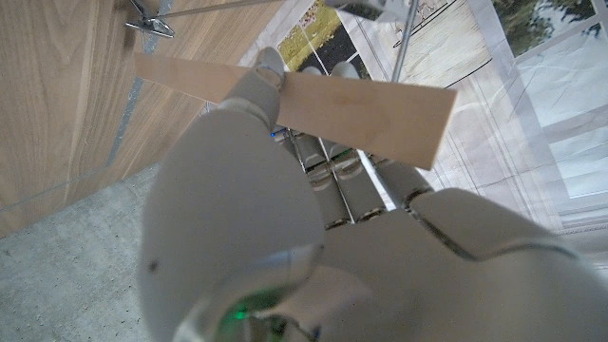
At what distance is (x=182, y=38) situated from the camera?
0.348 metres

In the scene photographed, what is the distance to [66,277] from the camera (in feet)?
2.116

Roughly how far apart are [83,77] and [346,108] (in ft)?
1.236

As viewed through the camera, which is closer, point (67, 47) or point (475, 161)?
point (67, 47)

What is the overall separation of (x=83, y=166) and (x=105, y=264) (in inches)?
14.95

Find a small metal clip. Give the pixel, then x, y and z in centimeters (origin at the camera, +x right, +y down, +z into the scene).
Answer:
(153, 23), at (-19.6, -18.9, 28.4)

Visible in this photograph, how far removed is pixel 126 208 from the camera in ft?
2.593

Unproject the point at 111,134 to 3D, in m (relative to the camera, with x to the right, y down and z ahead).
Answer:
(-0.414, -0.085, 0.466)

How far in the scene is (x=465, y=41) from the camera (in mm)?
347

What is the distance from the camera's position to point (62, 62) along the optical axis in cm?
25.0

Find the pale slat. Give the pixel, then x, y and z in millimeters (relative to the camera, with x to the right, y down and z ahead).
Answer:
[371,108], at (33, -28, 96)

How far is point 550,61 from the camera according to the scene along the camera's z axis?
31.4 cm

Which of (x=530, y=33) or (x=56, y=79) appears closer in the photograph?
(x=56, y=79)

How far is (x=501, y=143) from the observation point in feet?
1.253

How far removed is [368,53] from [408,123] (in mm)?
400

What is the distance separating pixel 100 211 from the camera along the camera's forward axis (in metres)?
0.738

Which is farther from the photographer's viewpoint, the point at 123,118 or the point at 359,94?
the point at 123,118

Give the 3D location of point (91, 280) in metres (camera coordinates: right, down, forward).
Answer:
(-0.667, 0.308, 0.679)

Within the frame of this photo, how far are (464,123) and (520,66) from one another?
101 mm
